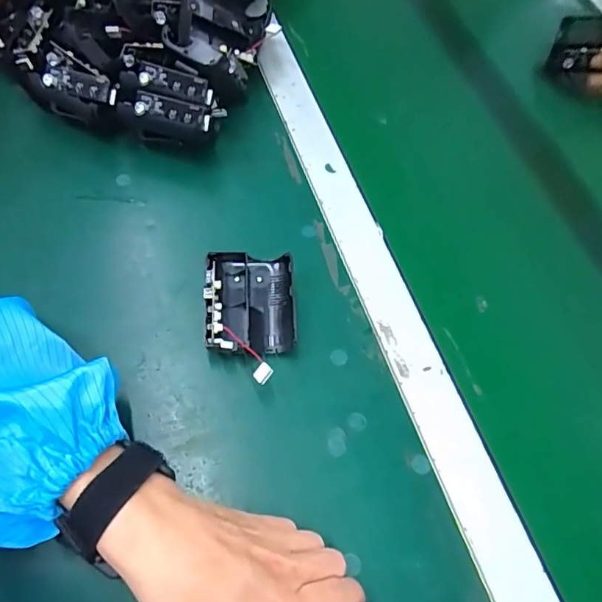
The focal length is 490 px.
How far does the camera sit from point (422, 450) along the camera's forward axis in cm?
36.0

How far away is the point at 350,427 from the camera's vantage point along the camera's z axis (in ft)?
1.180

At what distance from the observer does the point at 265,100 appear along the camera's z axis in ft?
1.638

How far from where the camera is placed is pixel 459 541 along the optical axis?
333 millimetres

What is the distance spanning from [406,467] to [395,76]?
0.636 metres

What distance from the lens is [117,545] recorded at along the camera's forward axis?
8.86 inches

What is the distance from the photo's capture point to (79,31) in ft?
1.407

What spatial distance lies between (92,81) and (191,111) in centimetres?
9.5

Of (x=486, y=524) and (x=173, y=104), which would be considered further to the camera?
(x=173, y=104)

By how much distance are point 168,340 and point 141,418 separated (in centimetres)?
6.3

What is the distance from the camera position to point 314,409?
363 millimetres

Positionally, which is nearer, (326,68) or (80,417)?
(80,417)

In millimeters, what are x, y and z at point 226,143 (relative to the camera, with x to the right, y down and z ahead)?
(-72, -150, 470)

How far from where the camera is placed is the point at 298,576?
26.4 cm

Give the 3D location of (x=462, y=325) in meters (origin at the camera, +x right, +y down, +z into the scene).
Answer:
(0.307, 0.048, 0.979)

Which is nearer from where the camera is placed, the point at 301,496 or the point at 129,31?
the point at 301,496

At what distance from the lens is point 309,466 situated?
1.124ft

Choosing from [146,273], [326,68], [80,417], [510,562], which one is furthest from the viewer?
[326,68]

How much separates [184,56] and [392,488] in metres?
0.395

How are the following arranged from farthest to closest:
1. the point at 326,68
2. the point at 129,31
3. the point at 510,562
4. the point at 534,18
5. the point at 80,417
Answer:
the point at 534,18, the point at 326,68, the point at 129,31, the point at 510,562, the point at 80,417

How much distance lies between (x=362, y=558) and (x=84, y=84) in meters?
0.438

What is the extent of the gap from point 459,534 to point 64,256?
14.48 inches

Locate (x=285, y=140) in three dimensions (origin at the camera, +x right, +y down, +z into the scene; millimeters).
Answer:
(-16, -154, 479)
